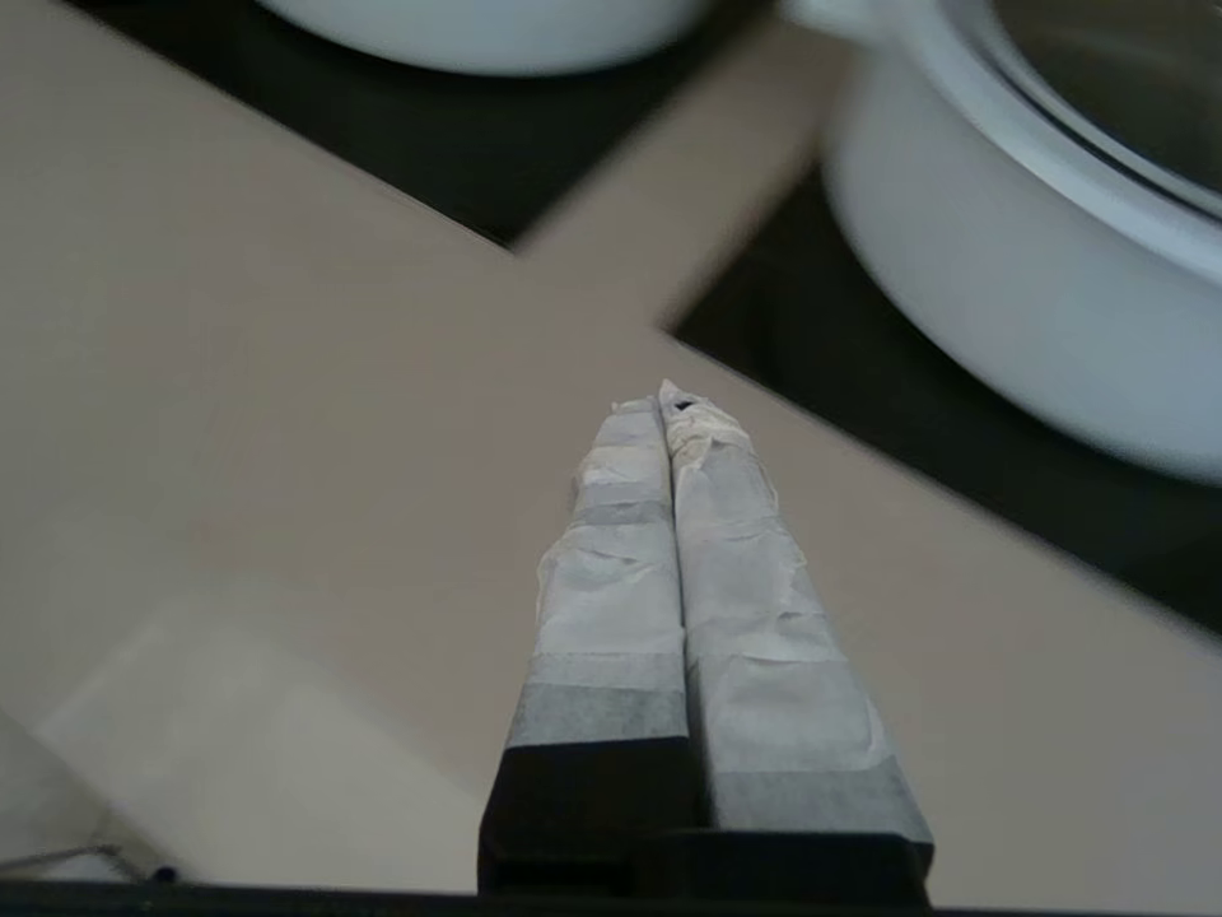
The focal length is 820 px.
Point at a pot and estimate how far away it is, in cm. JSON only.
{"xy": [1192, 341], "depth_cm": 29.5}
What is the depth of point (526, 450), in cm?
33.7
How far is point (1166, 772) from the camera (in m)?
0.287
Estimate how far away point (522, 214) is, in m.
0.403
